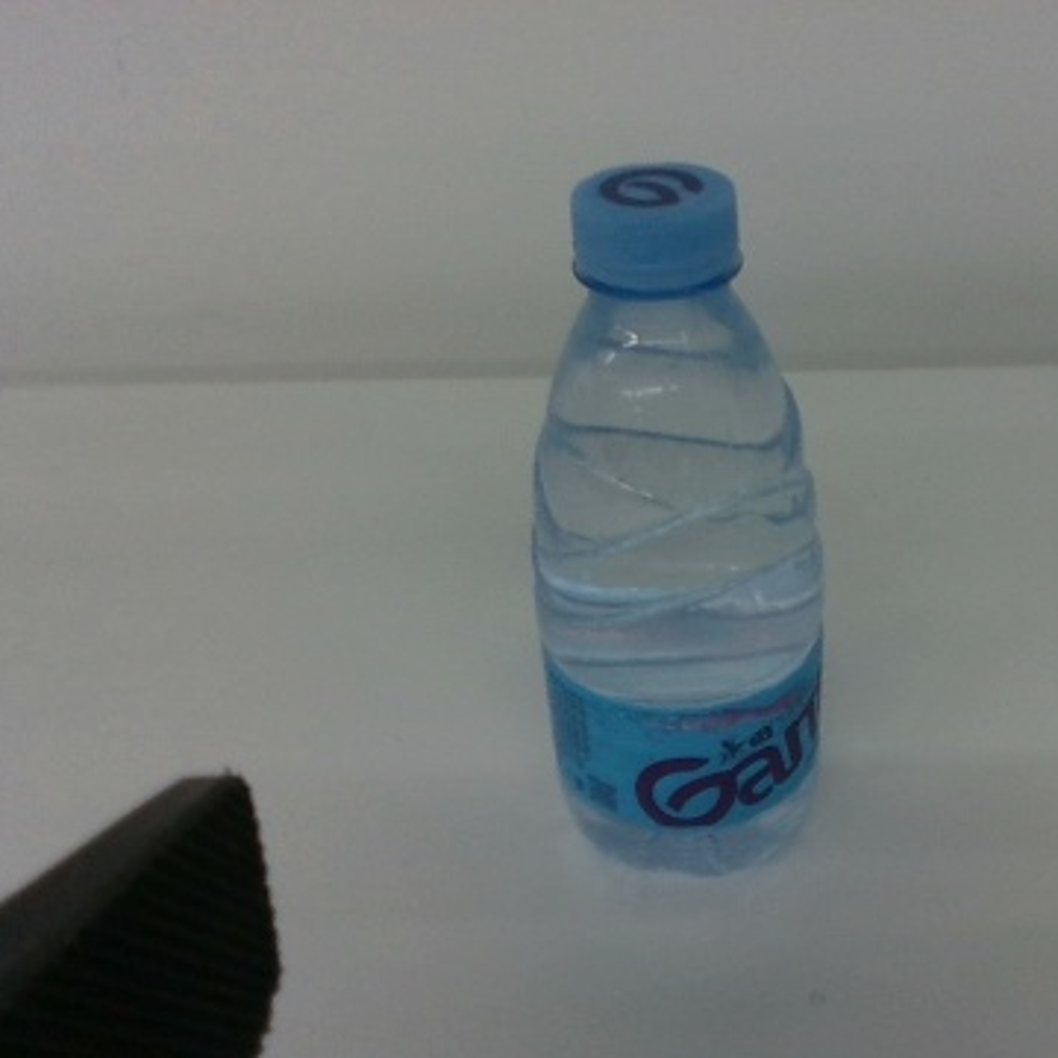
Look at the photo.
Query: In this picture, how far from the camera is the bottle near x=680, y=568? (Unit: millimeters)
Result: 262
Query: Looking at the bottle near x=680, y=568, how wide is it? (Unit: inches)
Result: 2.3
